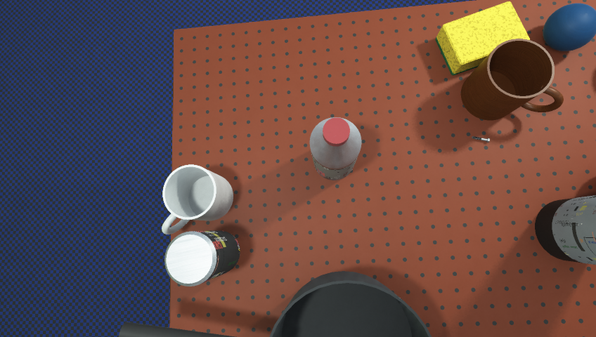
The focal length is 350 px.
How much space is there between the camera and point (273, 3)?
1548 millimetres

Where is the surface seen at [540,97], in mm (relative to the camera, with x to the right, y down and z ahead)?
(377, -111, 539)

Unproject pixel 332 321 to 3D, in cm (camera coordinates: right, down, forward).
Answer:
(5.0, 22.4, 50.7)

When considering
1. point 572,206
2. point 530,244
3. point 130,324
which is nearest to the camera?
point 130,324

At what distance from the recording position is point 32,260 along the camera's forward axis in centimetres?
144.5

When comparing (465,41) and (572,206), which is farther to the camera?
(465,41)

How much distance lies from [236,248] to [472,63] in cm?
45.4

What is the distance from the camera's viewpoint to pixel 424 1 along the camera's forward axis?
4.878 ft

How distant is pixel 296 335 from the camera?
50.8 cm

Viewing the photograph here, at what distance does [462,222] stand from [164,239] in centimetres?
120.9

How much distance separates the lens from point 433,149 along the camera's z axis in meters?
0.540

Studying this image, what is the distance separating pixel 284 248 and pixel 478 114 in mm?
361

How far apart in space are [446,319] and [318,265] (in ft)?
0.649

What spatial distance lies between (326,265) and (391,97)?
0.286 meters

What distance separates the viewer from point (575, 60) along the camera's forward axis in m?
0.544

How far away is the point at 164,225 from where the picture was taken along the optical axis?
1.580 feet

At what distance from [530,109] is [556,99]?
0.166ft

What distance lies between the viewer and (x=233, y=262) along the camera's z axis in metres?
0.508

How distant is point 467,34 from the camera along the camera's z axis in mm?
524

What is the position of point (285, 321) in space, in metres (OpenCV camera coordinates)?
(-0.018, 0.226, 0.513)

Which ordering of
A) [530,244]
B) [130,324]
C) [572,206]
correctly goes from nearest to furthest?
1. [130,324]
2. [572,206]
3. [530,244]

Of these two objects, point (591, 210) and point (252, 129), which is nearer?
point (591, 210)

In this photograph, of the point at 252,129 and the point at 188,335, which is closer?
the point at 188,335
